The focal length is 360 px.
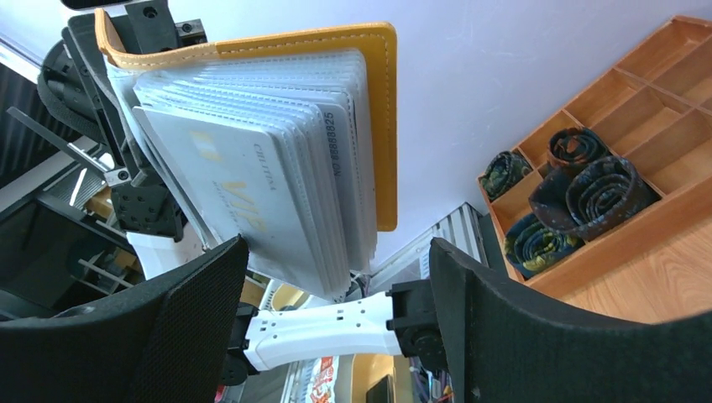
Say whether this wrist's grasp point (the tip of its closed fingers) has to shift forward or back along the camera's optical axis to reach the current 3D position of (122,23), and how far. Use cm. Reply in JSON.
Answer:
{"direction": "forward", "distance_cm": 5.6}

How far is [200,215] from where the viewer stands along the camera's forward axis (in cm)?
14.5

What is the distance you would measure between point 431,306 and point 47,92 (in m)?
0.41

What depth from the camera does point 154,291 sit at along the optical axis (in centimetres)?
8.9

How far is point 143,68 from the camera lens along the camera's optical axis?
0.12 meters

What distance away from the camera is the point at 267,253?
139 millimetres

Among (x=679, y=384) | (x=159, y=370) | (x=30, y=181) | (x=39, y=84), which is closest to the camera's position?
(x=679, y=384)

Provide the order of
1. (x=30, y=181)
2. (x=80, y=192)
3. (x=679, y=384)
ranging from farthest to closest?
(x=80, y=192) > (x=30, y=181) > (x=679, y=384)

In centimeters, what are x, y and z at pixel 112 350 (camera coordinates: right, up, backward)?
(-4.5, -2.8, -6.6)

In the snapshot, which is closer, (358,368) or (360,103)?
(360,103)

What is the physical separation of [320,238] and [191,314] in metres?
0.04

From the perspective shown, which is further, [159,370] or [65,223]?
[65,223]

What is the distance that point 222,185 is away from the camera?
0.12 metres

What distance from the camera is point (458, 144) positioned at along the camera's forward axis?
640 mm

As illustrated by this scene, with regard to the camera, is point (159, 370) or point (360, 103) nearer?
point (159, 370)

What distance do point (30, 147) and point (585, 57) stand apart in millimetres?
4626

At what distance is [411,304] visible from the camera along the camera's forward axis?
42.6 centimetres

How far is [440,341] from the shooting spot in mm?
400

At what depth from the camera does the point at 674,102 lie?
1.407ft

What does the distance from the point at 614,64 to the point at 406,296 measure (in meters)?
0.46

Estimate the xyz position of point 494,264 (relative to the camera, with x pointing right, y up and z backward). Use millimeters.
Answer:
(228, -104, -580)

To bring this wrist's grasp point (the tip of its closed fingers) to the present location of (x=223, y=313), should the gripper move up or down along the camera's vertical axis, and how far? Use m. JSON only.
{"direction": "down", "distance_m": 0.019}

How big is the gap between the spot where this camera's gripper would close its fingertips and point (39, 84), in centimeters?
28.2

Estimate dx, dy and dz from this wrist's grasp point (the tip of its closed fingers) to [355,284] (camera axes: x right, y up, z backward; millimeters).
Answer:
(13, -175, -682)

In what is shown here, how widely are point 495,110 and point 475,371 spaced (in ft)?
1.88

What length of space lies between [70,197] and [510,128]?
4.60 meters

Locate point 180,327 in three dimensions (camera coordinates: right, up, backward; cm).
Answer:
(-4.4, -3.3, -9.2)
